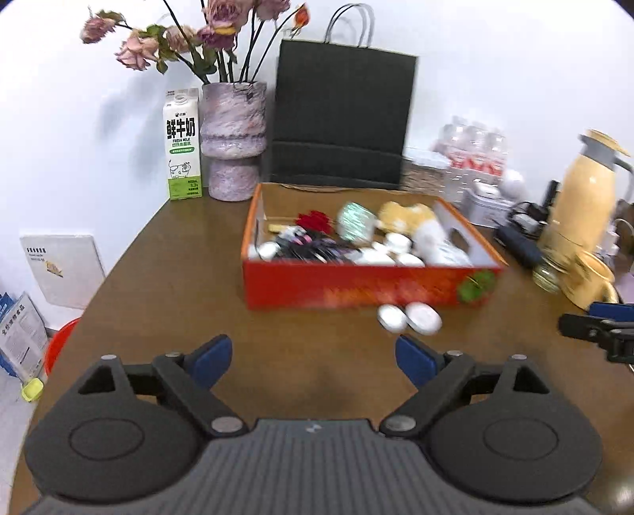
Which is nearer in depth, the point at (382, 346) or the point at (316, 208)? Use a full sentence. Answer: Comparing the point at (382, 346) and the point at (316, 208), the smaller distance from the camera belongs to the point at (382, 346).
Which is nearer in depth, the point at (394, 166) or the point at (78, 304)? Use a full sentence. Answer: Comparing the point at (394, 166) and the point at (78, 304), the smaller distance from the camera belongs to the point at (394, 166).
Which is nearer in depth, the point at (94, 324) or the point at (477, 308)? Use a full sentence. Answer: Comparing the point at (94, 324) and the point at (477, 308), the smaller distance from the camera belongs to the point at (94, 324).
